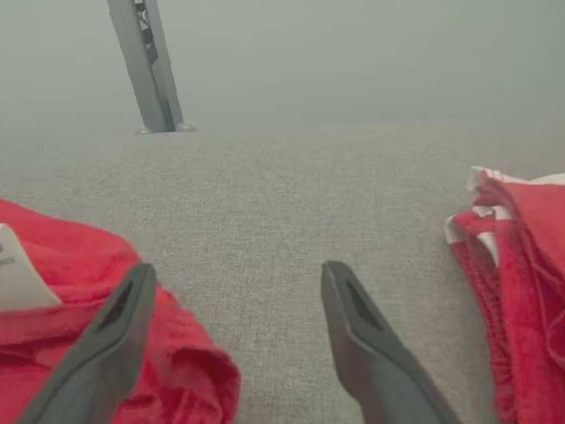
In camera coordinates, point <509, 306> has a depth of 6 inches.
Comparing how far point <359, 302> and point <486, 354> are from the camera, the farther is point <486, 354>.
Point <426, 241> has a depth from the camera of 10 inches.
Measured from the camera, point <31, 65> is 26 inches away.
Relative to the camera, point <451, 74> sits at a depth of 25 inches.
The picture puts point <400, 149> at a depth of 14 inches.
